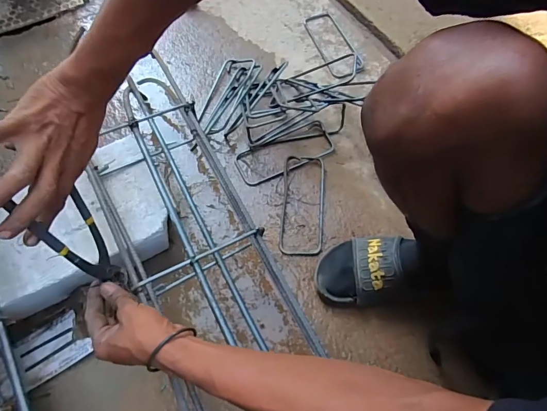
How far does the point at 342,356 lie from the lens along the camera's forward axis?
0.552m

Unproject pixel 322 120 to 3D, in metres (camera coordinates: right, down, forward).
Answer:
(0.100, -0.175, 0.731)

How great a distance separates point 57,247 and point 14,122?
12.8cm

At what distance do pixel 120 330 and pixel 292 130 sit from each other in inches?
18.83

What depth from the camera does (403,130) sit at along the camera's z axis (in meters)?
0.247

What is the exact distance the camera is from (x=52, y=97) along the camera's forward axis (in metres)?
0.333

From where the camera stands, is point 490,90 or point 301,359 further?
point 301,359

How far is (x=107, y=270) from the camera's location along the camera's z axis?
0.423 meters

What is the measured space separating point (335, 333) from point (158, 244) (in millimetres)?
318

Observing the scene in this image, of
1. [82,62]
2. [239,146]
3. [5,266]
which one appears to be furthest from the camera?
[239,146]

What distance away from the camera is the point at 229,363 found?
33.9cm

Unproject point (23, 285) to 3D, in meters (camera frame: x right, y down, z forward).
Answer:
(-0.360, 0.116, 0.514)

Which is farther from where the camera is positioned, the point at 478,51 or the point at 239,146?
the point at 239,146

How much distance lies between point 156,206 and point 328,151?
0.338 m

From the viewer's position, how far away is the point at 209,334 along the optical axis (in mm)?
559

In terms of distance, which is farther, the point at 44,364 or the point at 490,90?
the point at 44,364

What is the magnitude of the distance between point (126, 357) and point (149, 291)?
13.6cm

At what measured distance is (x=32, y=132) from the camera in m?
0.327

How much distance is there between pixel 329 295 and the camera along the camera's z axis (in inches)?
22.23

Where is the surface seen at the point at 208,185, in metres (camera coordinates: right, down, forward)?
(-0.123, -0.037, 0.673)

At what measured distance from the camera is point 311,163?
2.254ft

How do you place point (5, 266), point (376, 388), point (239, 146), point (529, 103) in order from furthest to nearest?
point (239, 146) > point (5, 266) > point (376, 388) > point (529, 103)

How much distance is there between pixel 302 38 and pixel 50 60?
564mm
